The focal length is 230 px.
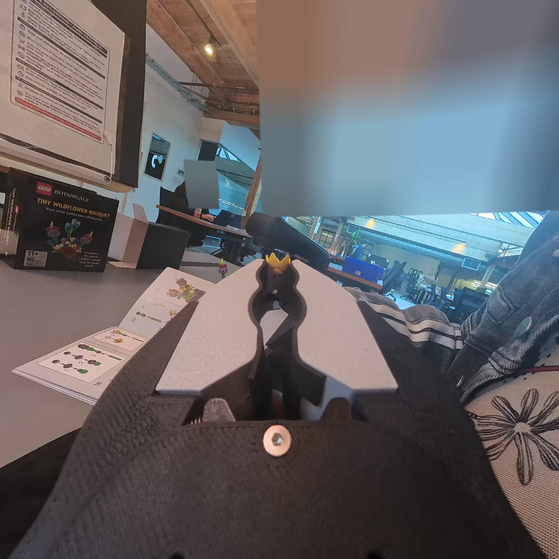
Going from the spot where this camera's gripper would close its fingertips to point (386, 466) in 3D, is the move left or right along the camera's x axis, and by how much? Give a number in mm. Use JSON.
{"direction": "right", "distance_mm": 21}

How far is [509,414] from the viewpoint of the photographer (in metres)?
0.18

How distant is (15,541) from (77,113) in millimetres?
587

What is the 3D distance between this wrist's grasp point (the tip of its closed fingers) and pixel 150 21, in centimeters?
549.7

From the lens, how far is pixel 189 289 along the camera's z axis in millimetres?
319

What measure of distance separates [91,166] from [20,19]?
0.20 m

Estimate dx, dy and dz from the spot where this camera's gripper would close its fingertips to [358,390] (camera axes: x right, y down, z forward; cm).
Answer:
(2.2, 3.9, -8.1)

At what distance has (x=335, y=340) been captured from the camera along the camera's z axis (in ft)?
0.25

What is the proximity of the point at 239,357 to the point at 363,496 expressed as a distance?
4.3 cm

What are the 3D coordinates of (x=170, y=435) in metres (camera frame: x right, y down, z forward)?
(-0.023, 0.034, 0.050)

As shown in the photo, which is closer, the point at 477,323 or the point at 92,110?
the point at 477,323

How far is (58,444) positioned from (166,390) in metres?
0.12

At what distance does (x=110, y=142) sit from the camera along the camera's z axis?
47.1 centimetres

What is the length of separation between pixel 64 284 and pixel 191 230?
8.698 ft

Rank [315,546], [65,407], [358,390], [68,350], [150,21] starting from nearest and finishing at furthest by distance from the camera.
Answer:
1. [315,546]
2. [358,390]
3. [65,407]
4. [68,350]
5. [150,21]

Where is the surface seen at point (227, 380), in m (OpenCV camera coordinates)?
(-0.015, 0.028, 0.066)

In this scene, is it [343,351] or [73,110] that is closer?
[343,351]

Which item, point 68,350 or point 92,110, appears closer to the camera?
point 68,350

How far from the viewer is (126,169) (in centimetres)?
51.2

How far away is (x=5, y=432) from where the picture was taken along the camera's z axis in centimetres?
13.8

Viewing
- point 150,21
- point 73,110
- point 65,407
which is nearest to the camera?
point 65,407

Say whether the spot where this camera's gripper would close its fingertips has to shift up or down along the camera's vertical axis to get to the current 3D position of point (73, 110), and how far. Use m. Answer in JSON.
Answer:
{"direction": "up", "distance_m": 0.293}

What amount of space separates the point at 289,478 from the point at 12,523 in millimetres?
132

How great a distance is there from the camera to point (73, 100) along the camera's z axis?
0.42 m

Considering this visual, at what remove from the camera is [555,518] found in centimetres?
11.9

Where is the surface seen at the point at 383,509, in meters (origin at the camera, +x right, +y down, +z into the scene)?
(0.018, 0.040, 0.041)

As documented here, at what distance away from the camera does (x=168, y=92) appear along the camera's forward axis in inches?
177.31
